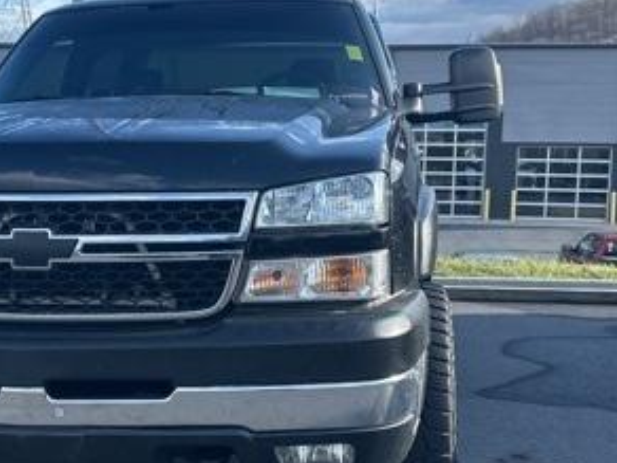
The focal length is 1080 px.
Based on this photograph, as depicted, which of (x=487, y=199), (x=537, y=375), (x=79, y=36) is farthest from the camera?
(x=487, y=199)

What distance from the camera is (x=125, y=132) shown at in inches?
124

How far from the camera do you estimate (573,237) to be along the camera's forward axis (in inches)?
1489

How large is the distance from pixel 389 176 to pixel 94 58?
2.14m

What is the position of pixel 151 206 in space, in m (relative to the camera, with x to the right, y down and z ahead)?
(-0.43, -0.07, 2.90)

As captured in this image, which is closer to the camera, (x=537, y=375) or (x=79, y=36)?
(x=79, y=36)

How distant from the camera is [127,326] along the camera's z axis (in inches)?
116

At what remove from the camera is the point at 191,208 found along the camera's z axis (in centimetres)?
290

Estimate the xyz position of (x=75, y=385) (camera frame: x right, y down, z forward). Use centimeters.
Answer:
(-63, 42, 287)

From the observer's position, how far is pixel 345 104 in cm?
408

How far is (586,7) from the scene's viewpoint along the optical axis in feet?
239

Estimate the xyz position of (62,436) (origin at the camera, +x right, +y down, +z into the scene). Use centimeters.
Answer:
(-66, 55, 286)

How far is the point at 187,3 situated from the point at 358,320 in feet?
8.32

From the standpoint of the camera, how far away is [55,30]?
16.4ft

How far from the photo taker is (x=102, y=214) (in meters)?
2.91

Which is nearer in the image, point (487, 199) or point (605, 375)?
point (605, 375)

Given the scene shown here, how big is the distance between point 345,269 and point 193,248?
1.38 feet

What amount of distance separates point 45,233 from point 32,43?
2.30m

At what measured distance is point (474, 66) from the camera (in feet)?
15.7

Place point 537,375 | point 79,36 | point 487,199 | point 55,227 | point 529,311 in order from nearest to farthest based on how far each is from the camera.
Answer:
point 55,227, point 79,36, point 537,375, point 529,311, point 487,199

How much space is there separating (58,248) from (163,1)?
2.40 m

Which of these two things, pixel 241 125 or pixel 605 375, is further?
pixel 605 375

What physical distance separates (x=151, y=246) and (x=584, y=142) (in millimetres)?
42400
